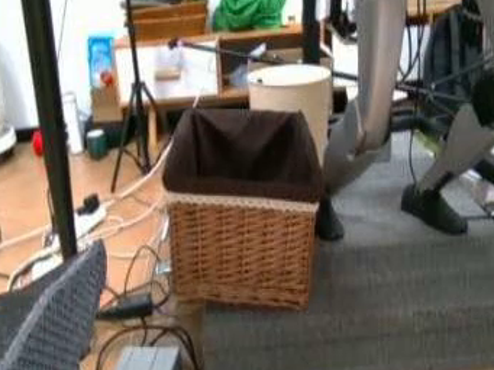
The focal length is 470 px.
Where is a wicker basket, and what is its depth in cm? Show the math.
Location: (241, 248)
Endpoints: (172, 245), (312, 255)
Size in pixels = √((312 - 172)² + (255 - 245)²) = 140 px
Actual size ≈ 28.7 cm
Distance from the camera = focal length × actual size / size in pixels = 470 × 28.7 / 140 = 96.3 cm
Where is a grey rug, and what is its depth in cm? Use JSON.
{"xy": [409, 299], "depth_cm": 100.4}
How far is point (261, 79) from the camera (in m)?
1.358
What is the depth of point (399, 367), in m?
0.998
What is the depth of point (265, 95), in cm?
132.0
